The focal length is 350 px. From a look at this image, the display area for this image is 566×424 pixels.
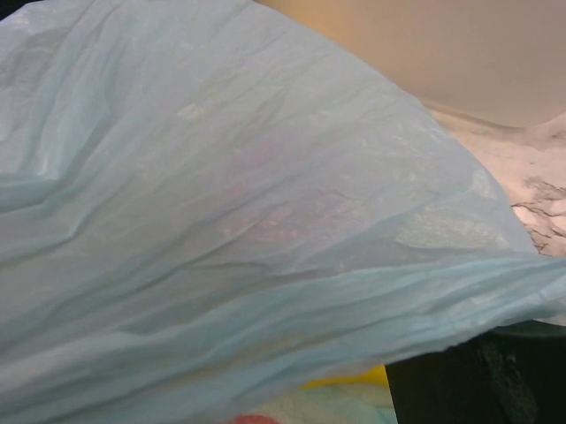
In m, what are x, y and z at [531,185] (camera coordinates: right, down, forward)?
(0.207, -0.024, 0.288)

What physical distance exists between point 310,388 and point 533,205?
23.2cm

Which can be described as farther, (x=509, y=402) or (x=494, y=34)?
(x=494, y=34)

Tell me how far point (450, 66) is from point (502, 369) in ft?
0.77

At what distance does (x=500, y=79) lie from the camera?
9.20 inches

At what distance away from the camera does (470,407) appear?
6.4 centimetres

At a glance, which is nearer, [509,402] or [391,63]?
[509,402]

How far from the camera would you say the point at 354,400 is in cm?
19.7

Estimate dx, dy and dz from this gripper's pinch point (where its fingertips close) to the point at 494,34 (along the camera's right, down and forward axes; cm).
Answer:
(12.7, -12.4, 4.9)

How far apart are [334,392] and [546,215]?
22.7cm

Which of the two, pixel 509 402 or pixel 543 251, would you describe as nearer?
pixel 509 402

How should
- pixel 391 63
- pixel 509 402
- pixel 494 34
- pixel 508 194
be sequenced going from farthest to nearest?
pixel 508 194
pixel 391 63
pixel 494 34
pixel 509 402

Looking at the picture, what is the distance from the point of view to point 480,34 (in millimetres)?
201

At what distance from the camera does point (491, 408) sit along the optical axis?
0.06m

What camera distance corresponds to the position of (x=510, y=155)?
0.29 m

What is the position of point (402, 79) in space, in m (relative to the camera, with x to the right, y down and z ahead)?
(0.088, -0.102, 0.260)

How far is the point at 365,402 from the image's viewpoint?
0.646ft

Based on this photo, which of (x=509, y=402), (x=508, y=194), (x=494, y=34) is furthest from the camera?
(x=508, y=194)

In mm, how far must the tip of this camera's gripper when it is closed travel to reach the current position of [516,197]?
237

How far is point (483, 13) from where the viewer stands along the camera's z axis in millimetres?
186

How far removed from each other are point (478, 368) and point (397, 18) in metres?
0.21

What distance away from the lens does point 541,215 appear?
0.914 feet

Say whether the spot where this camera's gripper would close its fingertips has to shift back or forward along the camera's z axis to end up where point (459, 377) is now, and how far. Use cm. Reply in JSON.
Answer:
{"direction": "back", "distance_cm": 8.6}

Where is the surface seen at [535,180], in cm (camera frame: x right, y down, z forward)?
(21.1, -2.8, 29.0)
